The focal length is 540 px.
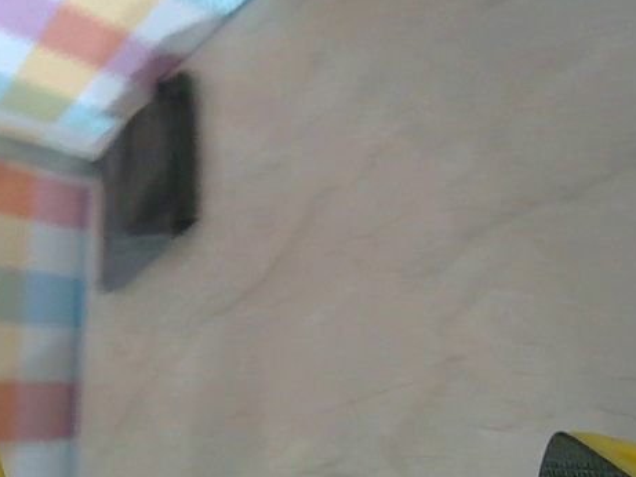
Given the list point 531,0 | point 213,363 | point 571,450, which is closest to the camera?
point 571,450

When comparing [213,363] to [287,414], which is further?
[213,363]

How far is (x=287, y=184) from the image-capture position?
0.515 m

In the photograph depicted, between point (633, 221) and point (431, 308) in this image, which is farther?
point (431, 308)

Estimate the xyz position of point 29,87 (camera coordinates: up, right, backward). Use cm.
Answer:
(21.5, -40.8, -73.6)

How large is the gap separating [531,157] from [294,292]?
0.729 feet

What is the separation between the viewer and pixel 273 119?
0.550m

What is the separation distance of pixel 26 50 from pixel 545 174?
2.094 ft

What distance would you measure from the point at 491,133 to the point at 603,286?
0.124 meters

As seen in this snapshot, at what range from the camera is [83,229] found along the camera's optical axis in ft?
3.015

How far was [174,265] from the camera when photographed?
635mm

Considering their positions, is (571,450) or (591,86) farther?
(591,86)

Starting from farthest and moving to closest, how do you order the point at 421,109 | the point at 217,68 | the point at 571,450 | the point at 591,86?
the point at 217,68, the point at 421,109, the point at 591,86, the point at 571,450

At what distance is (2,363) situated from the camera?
2.490ft

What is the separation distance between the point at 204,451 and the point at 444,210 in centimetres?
33.8

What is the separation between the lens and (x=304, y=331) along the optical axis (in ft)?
1.520

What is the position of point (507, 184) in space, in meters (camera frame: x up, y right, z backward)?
(0.034, 0.120, -0.362)

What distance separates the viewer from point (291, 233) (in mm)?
497

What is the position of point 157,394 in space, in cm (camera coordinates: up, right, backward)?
(-18.2, -18.6, -60.7)

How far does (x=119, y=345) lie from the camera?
0.698 meters

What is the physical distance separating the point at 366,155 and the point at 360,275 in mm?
99

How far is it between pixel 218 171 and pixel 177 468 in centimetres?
32.7

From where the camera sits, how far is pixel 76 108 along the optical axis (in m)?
0.792
